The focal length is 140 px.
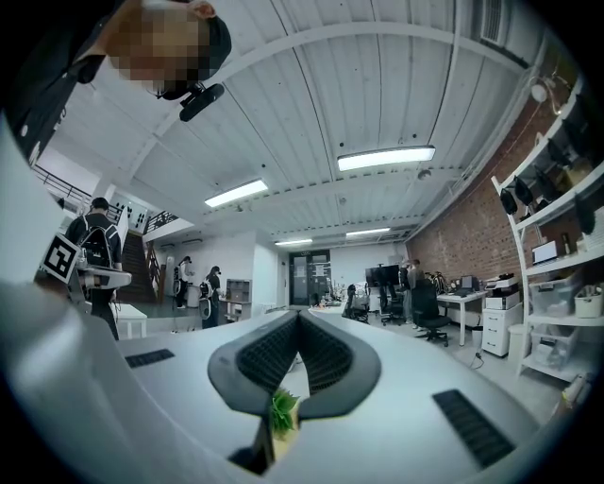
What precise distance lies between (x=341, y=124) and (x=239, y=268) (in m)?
4.13

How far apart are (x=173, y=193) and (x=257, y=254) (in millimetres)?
2708

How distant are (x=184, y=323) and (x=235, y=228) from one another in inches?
118.63

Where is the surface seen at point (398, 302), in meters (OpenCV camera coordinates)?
(2.901, 1.815, 3.472)

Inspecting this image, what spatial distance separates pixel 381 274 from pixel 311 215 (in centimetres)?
318.7

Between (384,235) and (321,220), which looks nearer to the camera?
(321,220)

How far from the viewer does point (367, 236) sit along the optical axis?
4609 mm

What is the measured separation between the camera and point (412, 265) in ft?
9.04

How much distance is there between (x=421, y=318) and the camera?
1.82 meters

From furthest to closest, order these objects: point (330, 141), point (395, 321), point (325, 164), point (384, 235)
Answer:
point (384, 235), point (395, 321), point (325, 164), point (330, 141)

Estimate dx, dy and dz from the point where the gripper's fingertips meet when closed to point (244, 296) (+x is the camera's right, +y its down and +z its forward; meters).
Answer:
(-1.497, 1.497, 3.512)

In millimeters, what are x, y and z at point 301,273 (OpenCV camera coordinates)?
(74, 1302, 5399)

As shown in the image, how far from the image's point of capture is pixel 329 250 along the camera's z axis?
17.424ft

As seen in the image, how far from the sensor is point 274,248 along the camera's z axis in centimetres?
518.9

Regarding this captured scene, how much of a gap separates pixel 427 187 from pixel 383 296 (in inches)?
117.84

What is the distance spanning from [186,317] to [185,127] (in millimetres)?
3774

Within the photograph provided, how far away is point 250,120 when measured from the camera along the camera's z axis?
1.32 m

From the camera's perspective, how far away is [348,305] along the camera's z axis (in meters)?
2.62

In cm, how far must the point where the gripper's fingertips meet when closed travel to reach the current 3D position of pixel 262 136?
204.1

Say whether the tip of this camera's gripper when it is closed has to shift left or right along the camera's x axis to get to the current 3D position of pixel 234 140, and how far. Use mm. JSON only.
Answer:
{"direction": "left", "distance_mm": 851}

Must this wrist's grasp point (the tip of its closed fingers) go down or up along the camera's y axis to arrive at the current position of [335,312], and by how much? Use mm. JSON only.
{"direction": "down", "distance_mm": 1071}

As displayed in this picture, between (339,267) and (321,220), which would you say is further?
(339,267)

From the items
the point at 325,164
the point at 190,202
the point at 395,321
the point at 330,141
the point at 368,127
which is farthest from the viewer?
the point at 395,321

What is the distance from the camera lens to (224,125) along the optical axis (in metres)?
1.32

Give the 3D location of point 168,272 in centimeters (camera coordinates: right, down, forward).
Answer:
(-544.9, 136.0, 458.5)

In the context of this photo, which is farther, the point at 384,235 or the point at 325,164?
the point at 384,235

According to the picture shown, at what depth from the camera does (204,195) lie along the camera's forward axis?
262.4 centimetres
